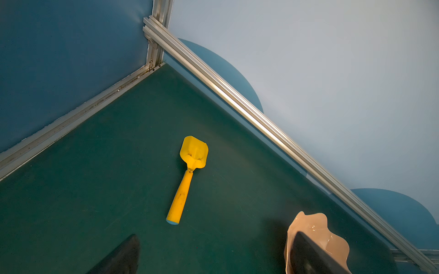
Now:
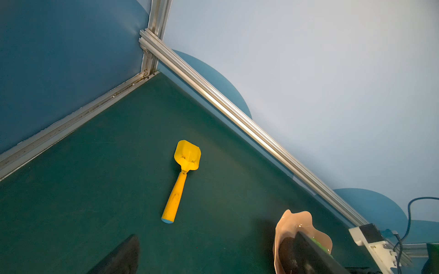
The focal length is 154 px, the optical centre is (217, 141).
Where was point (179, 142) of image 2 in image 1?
[185, 138]
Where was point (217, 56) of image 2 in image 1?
[226, 44]
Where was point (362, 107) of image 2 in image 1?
[393, 100]
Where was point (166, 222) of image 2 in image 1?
[171, 223]
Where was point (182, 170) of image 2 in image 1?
[188, 169]
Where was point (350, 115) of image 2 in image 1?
[377, 108]
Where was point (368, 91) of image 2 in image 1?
[401, 81]
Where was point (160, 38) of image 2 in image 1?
[166, 26]
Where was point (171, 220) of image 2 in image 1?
[176, 222]
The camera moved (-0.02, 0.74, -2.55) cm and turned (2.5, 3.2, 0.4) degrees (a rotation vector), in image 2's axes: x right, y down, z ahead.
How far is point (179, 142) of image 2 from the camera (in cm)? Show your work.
In image 1: (185, 138)
Lens distortion: small
With the camera's turn undone = (185, 138) rotated by (-2.5, -3.2, -0.4) degrees = (176, 145)
Shift in x = 176 − 179 = -3 px, too small to triangulate
Depth ≈ 38.7 cm
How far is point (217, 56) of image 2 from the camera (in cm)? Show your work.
In image 1: (226, 44)
Lens distortion: small, but non-square pixels can throw off triangulation
Depth ≈ 43.1 cm
